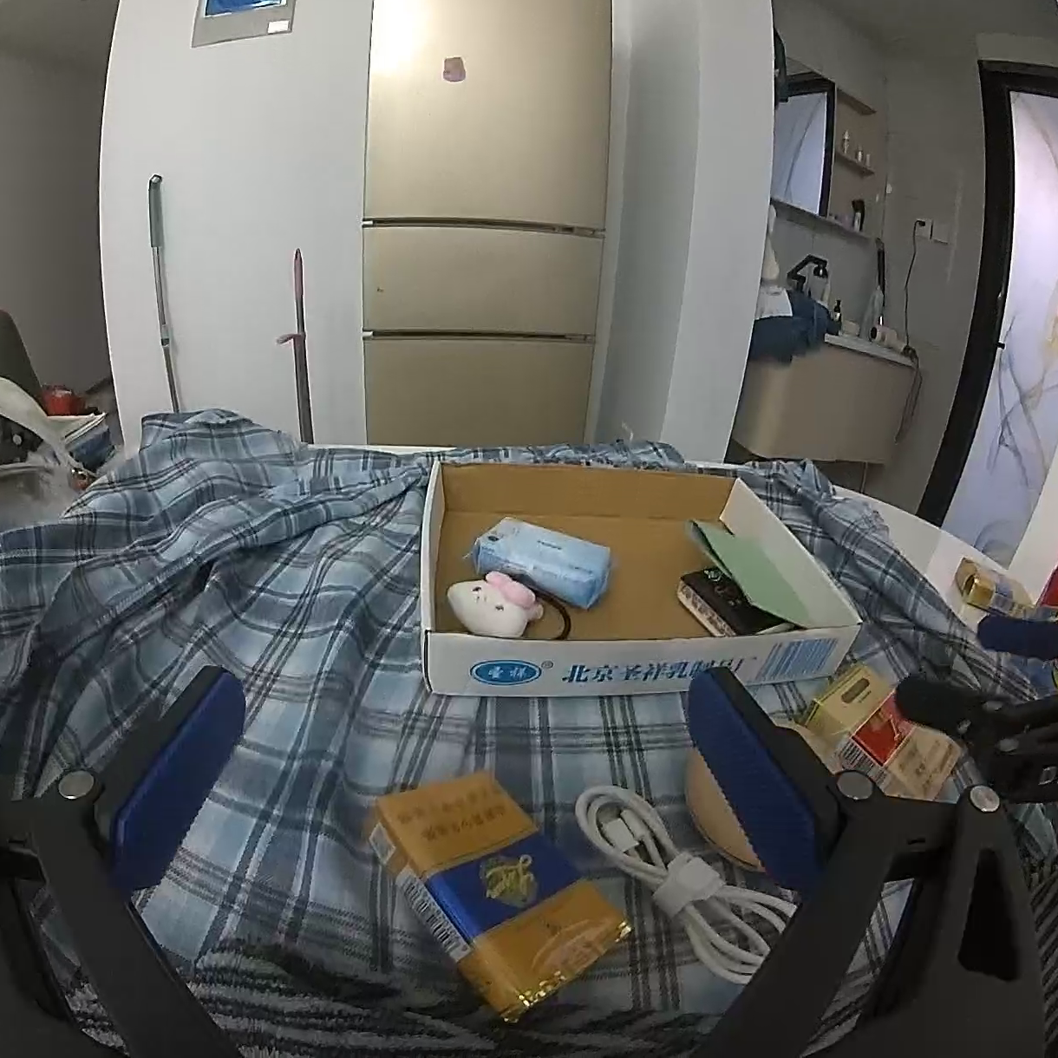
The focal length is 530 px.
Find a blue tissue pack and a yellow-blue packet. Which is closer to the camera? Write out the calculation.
Blue tissue pack: at (542, 558), depth: about 30.3 cm
Yellow-blue packet: at (499, 881), depth: about 14.0 cm
Comparison: 14.0 < 30.3
Closer: yellow-blue packet
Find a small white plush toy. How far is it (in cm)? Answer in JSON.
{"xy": [494, 610], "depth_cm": 26.5}
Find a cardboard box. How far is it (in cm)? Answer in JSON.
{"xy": [642, 673], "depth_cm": 23.5}
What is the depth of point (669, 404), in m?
1.344
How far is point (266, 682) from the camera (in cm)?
24.3
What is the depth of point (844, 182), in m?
1.375
